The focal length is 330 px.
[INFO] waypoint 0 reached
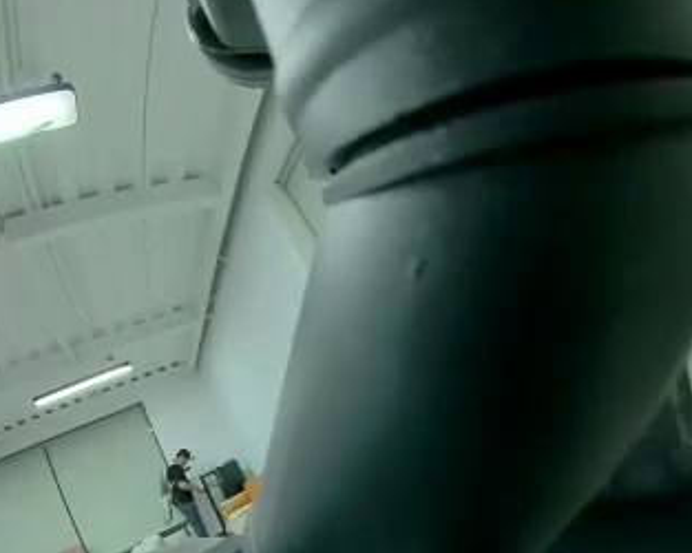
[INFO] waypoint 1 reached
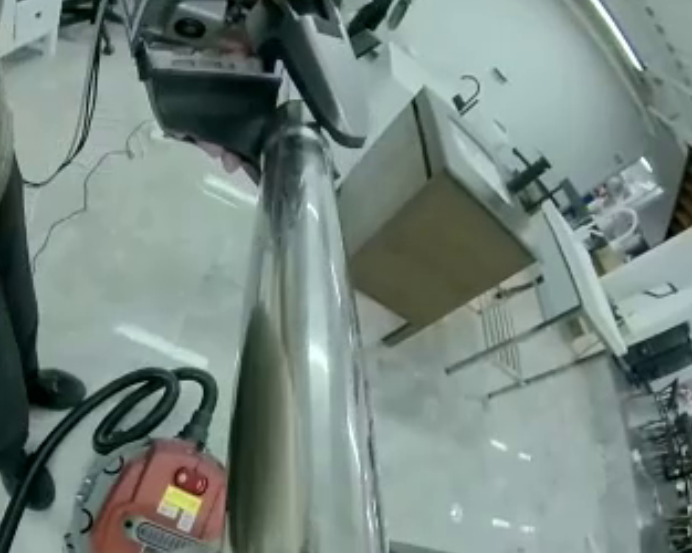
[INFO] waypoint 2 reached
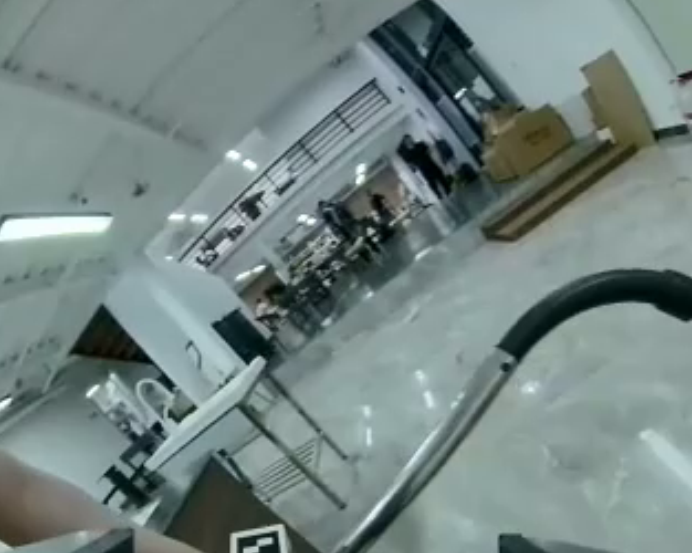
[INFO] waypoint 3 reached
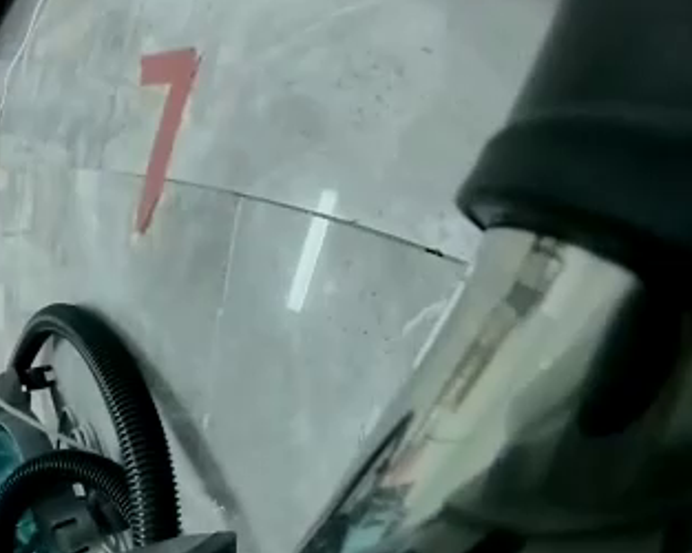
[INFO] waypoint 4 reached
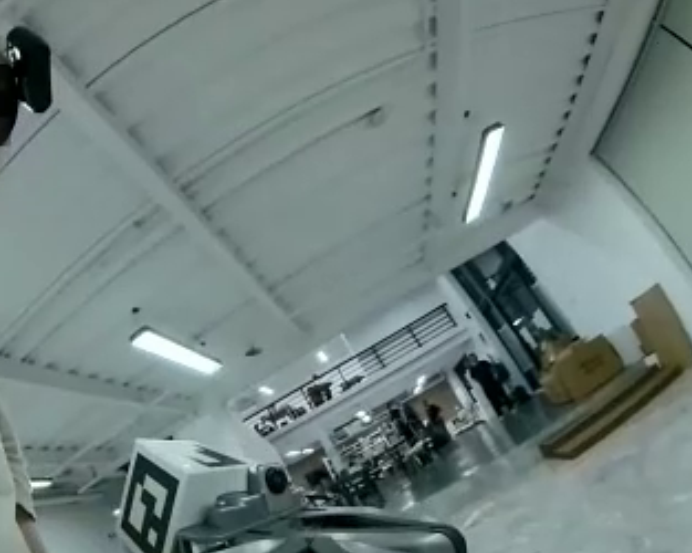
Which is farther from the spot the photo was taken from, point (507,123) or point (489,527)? point (507,123)
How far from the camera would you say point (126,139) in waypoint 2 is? 2.50 meters
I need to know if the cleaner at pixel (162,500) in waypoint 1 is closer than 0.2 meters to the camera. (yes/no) no
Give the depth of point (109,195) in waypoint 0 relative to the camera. 1.92 meters
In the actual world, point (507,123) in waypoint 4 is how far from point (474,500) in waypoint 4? 3.86 meters
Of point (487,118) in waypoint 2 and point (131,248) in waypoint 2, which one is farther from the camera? point (487,118) in waypoint 2
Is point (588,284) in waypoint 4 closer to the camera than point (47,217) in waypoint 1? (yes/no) no
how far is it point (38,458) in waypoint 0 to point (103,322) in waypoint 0 3.12 meters
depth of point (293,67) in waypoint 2 3.48 meters
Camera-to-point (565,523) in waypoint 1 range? 1.71 meters
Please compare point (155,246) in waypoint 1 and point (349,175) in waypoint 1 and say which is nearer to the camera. point (155,246) in waypoint 1
